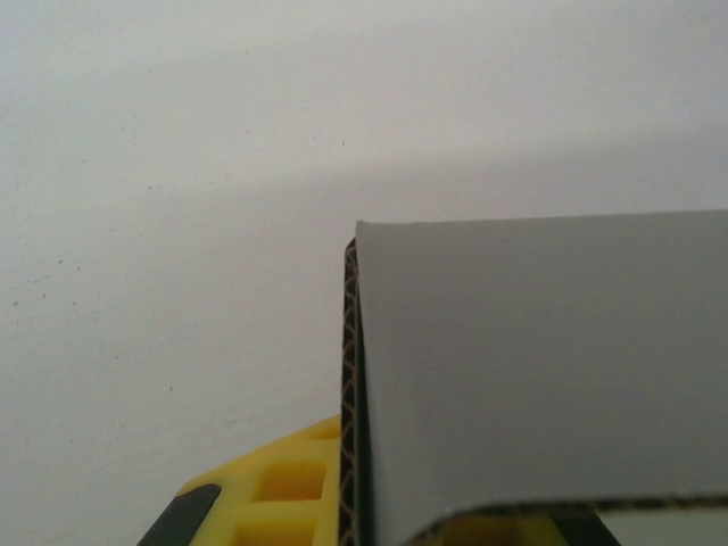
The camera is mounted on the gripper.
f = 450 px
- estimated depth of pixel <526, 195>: 172mm.
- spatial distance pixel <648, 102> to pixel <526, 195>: 79mm.
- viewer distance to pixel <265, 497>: 70mm.
